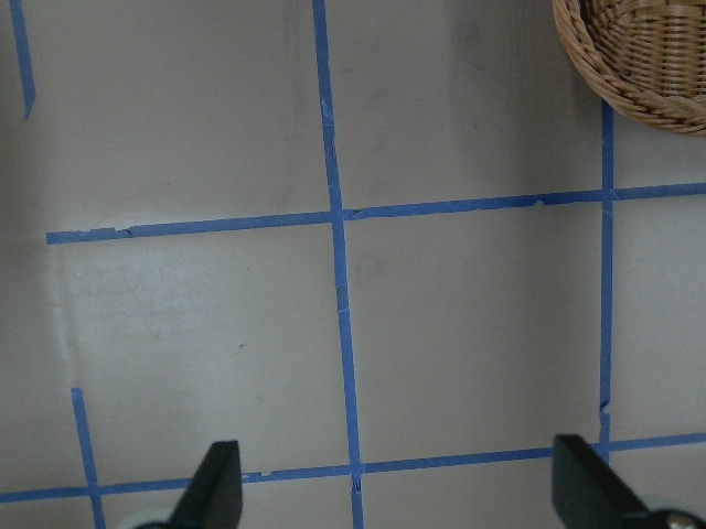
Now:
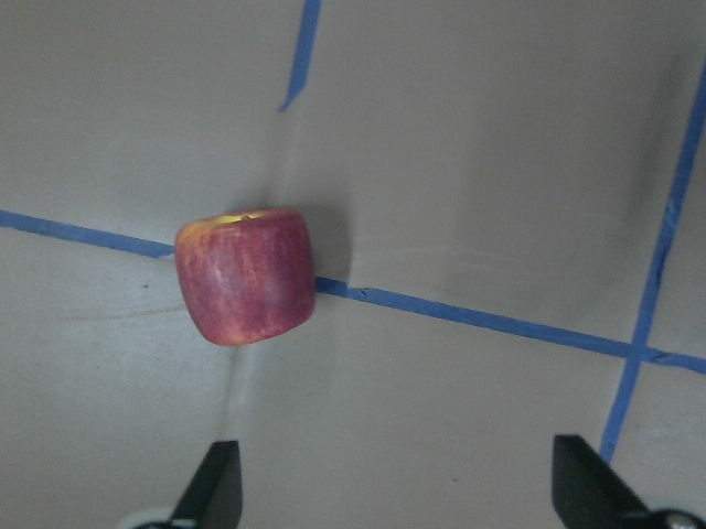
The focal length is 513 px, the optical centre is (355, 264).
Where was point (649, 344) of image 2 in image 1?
[344, 207]
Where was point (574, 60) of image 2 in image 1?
[215, 19]
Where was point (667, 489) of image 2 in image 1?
[397, 308]
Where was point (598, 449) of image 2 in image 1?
[335, 291]
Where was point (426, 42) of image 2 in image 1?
[108, 38]
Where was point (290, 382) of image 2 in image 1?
[102, 309]
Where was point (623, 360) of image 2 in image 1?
[330, 224]
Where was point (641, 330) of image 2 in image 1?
[335, 198]
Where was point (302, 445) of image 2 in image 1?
[127, 352]
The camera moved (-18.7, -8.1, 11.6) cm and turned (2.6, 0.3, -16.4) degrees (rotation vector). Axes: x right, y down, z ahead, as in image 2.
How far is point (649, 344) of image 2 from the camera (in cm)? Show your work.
Match in image 1: (344, 207)
Lens distortion: small
Corrected for the turn = (344, 207) rotated by (-2.6, -0.3, 16.4) degrees = (355, 229)
Parallax in x = 355 − 649 = -294 px
Pixels from centre = 355 − 355 = 0 px
Depth = (focal length × move right − pixels from centre × move ahead) ÷ parallax = (513 × (-18.7) − 0 × 11.6) ÷ (-294) = (-9593.1 − 0) ÷ (-294) = -9593.1 ÷ (-294) = 32.6 cm
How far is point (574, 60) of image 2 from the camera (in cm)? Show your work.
Match in image 1: (215, 19)
Lens distortion: small
Corrected for the turn = (215, 19) rotated by (-2.6, -0.3, 16.4) degrees = (285, 17)
Parallax in x = 285 − 574 = -289 px
Pixels from centre = 285 − 355 = -70 px
Depth = (focal length × move right − pixels from centre × move ahead) ÷ parallax = (513 × (-18.7) − (-70) × 11.6) ÷ (-289) = (-9593.1 − (-812)) ÷ (-289) = -8781.1 ÷ (-289) = 30.4 cm
